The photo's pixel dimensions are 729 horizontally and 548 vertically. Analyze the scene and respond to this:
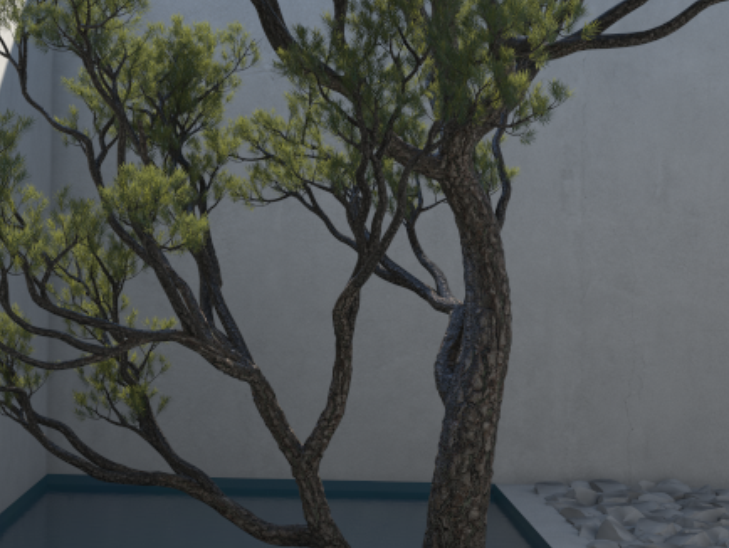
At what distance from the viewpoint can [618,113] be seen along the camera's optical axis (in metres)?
7.18

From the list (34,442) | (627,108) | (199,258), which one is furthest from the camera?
(627,108)

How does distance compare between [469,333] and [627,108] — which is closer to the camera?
[469,333]

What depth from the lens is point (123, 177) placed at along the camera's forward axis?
11.6 feet

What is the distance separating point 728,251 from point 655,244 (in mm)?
339

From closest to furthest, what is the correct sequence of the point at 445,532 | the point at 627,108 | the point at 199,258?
the point at 445,532 < the point at 199,258 < the point at 627,108

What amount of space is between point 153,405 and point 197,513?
34.8 inches

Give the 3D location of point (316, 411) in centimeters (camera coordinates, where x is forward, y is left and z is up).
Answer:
(713, 23, -66)

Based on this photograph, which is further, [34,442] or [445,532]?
[34,442]

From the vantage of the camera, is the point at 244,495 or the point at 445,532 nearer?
the point at 445,532

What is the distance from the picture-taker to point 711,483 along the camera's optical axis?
7.21m

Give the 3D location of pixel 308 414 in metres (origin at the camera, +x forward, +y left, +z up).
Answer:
(7.12, 0.27, -0.67)

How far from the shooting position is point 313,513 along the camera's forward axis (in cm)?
415

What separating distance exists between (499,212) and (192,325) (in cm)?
107

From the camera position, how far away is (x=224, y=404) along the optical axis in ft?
23.3

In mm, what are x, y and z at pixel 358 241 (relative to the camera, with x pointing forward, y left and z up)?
(3831, 17, 84)

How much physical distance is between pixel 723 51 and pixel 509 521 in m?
2.50

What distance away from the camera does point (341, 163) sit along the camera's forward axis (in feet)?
12.3

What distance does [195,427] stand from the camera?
23.3 ft

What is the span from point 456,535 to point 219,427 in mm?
3122

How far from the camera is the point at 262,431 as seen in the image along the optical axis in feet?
23.3

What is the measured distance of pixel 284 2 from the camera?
7106 millimetres

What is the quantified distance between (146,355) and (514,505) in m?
2.53
